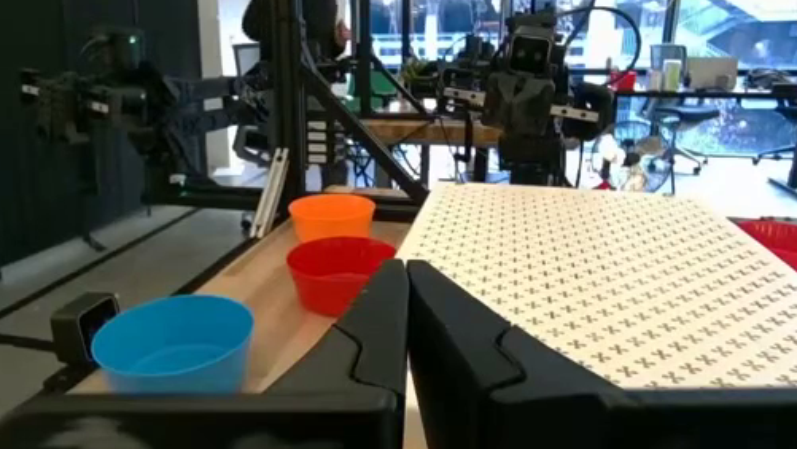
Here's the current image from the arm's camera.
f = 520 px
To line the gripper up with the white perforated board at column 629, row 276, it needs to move 127 millimetres right.
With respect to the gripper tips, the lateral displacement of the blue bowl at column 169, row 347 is 179 millimetres left.
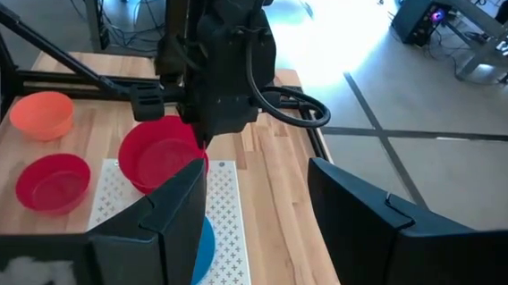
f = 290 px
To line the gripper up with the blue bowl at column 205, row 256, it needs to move 50 millimetres left.
